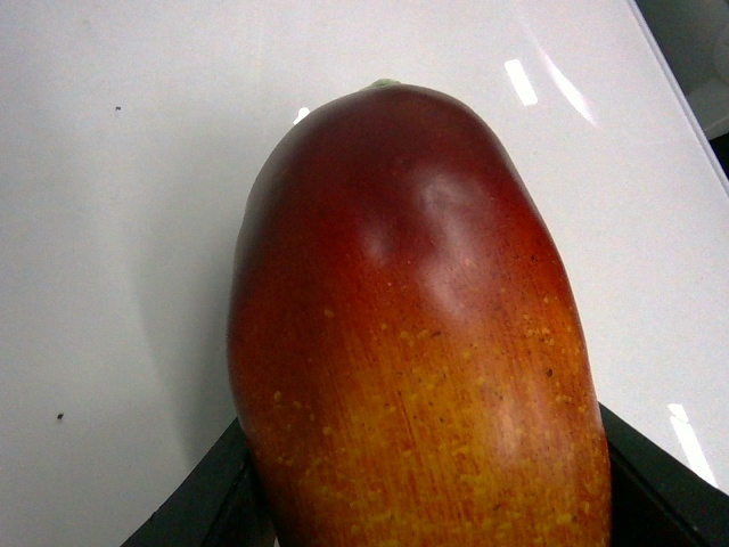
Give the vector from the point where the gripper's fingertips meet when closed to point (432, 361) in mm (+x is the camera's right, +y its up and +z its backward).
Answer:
(-1, 12, 38)

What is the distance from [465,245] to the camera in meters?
0.067

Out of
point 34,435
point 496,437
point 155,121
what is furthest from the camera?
point 155,121

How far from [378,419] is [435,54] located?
0.419ft

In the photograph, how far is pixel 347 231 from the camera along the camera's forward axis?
67 millimetres

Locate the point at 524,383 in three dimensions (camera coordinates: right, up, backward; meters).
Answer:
(0.021, -0.014, -0.064)

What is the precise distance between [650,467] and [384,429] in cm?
4.3

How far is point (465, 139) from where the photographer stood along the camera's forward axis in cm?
7.5

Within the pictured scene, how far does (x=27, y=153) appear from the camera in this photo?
0.105 m

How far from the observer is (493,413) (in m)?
0.062

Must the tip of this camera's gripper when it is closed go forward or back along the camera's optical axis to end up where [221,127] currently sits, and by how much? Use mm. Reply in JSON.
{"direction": "forward", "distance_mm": 21}

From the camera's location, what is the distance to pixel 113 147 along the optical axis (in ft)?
0.364

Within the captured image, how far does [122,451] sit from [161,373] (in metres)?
0.017

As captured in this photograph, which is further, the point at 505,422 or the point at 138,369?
the point at 138,369

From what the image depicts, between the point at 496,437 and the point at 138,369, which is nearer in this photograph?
the point at 496,437

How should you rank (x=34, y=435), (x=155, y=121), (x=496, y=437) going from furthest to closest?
1. (x=155, y=121)
2. (x=34, y=435)
3. (x=496, y=437)

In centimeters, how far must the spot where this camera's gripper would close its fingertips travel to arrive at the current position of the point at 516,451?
4.0

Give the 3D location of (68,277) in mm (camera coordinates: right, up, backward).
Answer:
(-68, 1, -101)

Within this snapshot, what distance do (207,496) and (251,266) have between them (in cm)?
3.4

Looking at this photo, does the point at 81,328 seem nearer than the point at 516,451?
No

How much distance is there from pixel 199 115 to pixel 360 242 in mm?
79

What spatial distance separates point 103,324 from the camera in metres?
0.101

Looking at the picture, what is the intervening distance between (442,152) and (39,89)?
10.0 centimetres

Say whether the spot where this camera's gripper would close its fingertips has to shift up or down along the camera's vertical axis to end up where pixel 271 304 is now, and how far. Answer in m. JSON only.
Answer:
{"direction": "up", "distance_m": 0.019}

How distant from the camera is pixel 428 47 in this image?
0.476ft

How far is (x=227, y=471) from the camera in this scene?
6.9 centimetres

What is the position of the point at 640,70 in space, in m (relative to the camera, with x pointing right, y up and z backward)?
(0.108, 0.087, -0.187)
